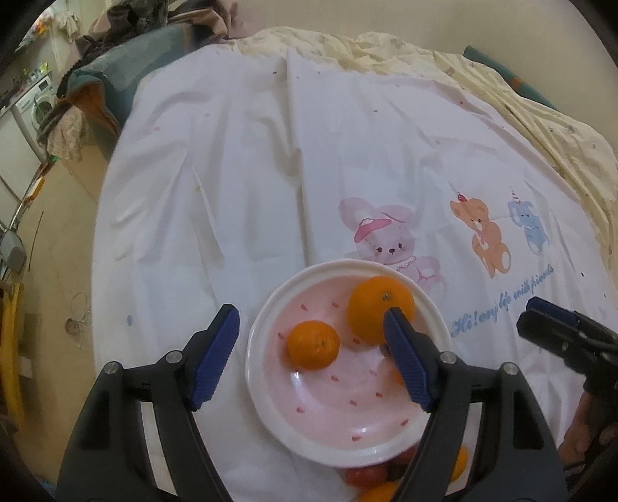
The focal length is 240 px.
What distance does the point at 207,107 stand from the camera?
13.44 inches

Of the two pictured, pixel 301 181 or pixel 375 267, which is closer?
pixel 375 267

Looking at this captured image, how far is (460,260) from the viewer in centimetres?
25.7

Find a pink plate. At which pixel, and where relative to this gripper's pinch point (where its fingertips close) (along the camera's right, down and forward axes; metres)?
[348, 267], offset (0.038, -0.015, 0.104)

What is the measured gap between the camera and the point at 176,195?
0.810 ft

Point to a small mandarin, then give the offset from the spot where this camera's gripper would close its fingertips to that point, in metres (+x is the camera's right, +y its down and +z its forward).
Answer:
[313, 345], offset (0.003, 0.044, 0.051)

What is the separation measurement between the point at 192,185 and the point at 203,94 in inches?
8.67

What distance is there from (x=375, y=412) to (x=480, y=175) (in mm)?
421

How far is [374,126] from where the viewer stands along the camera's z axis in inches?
14.63

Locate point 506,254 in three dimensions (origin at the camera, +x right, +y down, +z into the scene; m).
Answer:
(0.301, 0.009, 0.274)

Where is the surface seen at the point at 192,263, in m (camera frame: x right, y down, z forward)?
(-0.118, 0.016, 0.217)

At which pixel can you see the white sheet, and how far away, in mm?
(270, 174), 289 mm

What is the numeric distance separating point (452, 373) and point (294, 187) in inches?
10.05

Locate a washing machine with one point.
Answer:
(39,104)

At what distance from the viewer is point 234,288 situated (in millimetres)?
215

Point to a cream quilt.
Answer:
(515, 111)

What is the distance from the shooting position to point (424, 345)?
8.0cm

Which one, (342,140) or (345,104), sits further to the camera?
(345,104)

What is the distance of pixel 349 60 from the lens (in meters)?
0.566

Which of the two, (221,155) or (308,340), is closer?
(308,340)

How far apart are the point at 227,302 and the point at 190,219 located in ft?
0.346

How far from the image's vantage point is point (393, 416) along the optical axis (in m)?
0.176
